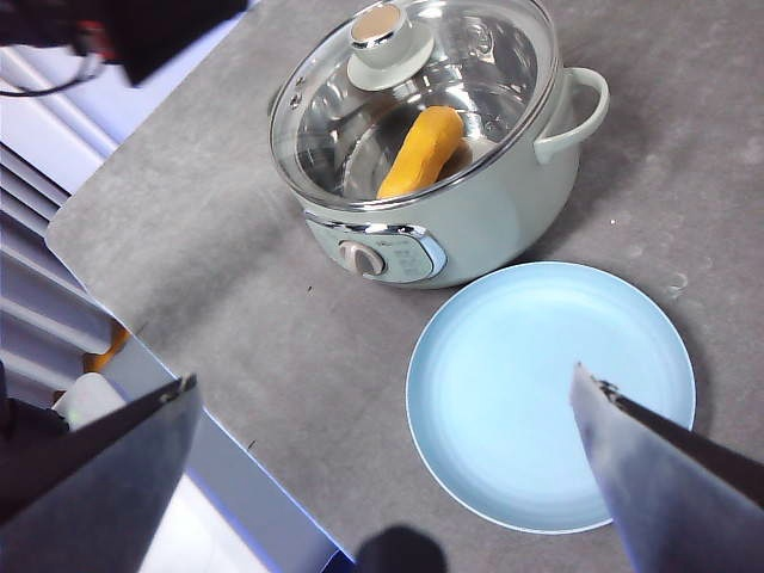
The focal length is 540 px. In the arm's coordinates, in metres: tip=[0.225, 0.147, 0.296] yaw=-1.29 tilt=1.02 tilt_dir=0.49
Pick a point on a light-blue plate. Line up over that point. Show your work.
Light-blue plate: at (494, 432)
Where the gripper would land: (527, 562)
Offset right in the picture ≈ -0.011 m
Offset up in the picture ≈ 0.085 m
Picture right, in the arm's axes = (cos(yaw), sin(yaw)) = (cos(-1.29), sin(-1.29)) = (0.277, -0.961)
Picture up, in the arm's axes = (-sin(yaw), cos(yaw)) = (0.961, 0.277)
Move = offset right · picture right + offset up · picture up = -0.011 · (0.277, -0.961) + 0.085 · (0.961, 0.277) = (0.079, 0.034) m
Goal = tip + move = (0.225, 0.147) + (0.079, 0.034) = (0.304, 0.181) m
Length of the move = √(0.079² + 0.034²) = 0.086 m
Lined up to begin with (within 0.02 m)? 0.086 ≥ 0.02, so no
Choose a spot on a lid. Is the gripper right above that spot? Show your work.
Lid: at (479, 59)
Where the gripper would land: (527, 562)
Offset right in the picture ≈ 0.025 m (as if seen from straight overhead; perspective puts the point's pixel left of the landing spot)
Offset up in the picture ≈ 0.387 m
Picture right, in the arm's axes = (cos(yaw), sin(yaw)) = (cos(-1.29), sin(-1.29)) = (0.277, -0.961)
Picture up, in the arm's axes = (-sin(yaw), cos(yaw)) = (0.961, 0.277)
Move = offset right · picture right + offset up · picture up = 0.025 · (0.277, -0.961) + 0.387 · (0.961, 0.277) = (0.379, 0.083) m
Goal = tip + move = (0.225, 0.147) + (0.379, 0.083) = (0.604, 0.230) m
Length of the move = √(0.379² + 0.083²) = 0.388 m
Lined up (within 0.02 m)? 0.388 ≥ 0.02, so no
